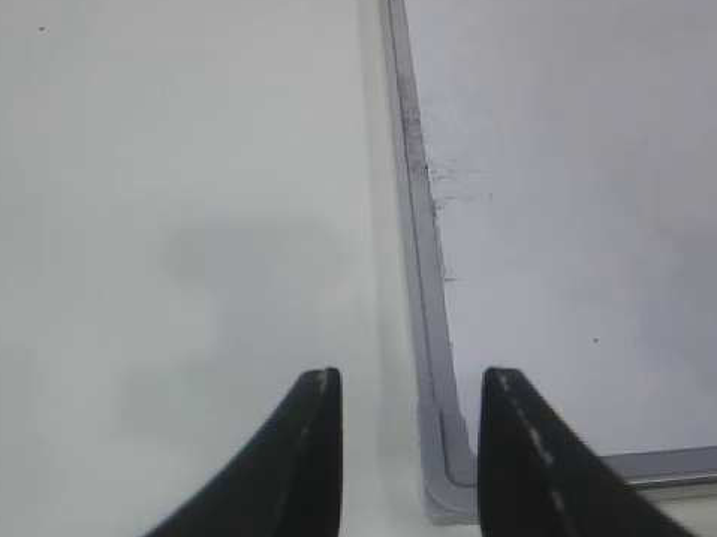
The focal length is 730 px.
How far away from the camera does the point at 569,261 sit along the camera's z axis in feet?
1.185

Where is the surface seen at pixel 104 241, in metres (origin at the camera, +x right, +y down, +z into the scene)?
(-0.138, -0.015, 0.411)

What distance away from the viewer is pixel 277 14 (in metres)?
0.514

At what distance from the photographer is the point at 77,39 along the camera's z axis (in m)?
0.520

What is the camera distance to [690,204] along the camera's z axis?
14.64 inches

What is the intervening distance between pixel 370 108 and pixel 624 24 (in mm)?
173

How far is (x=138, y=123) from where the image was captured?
46.3 centimetres

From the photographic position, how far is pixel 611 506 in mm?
79

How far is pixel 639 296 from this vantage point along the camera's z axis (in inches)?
13.58

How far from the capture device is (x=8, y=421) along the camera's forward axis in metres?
0.355

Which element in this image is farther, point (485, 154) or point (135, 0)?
point (135, 0)

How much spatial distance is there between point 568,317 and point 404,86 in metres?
0.187

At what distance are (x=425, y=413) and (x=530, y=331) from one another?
0.207ft

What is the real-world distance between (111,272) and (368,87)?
0.189 meters

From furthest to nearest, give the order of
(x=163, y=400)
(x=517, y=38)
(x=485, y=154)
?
(x=517, y=38) > (x=485, y=154) > (x=163, y=400)

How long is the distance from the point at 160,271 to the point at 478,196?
0.173 metres

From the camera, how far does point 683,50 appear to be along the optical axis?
0.438m

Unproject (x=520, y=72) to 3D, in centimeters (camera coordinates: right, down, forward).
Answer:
(9.9, -12.1, 44.3)

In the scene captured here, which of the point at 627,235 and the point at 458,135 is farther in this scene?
the point at 458,135

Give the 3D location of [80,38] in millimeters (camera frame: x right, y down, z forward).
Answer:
(-194, -161, 521)

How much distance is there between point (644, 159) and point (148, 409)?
28.3 cm

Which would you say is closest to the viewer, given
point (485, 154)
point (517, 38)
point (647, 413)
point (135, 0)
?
point (647, 413)
